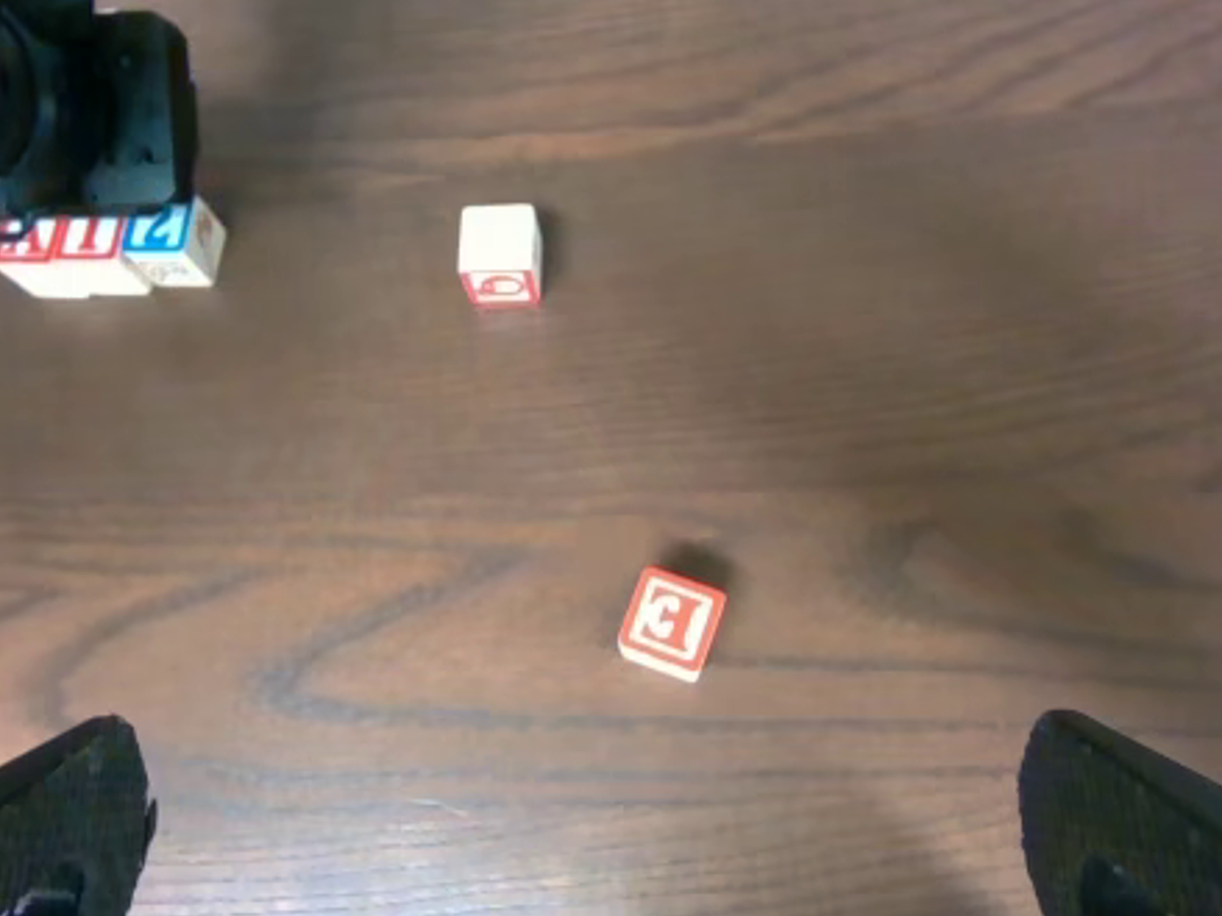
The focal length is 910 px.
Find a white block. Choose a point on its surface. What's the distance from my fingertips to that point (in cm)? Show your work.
Where the fingertips would meet: at (568, 787), depth: about 9.5 cm
White block: at (173, 240), depth: about 38.2 cm
Ahead = object depth - fingertip depth = 38.2 - 9.5 = 28.7 cm
Right of the fingertips: about -16.8 cm
Down from the fingertips: about -12.6 cm
Straight-line distance = sqrt(ahead^2 + right^2 + down^2) = sqrt(28.7^2 + (-16.8)^2 + (-12.6)^2) = 35.6 cm
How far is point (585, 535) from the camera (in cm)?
35.6
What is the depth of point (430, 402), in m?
0.381
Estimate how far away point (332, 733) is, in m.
0.340
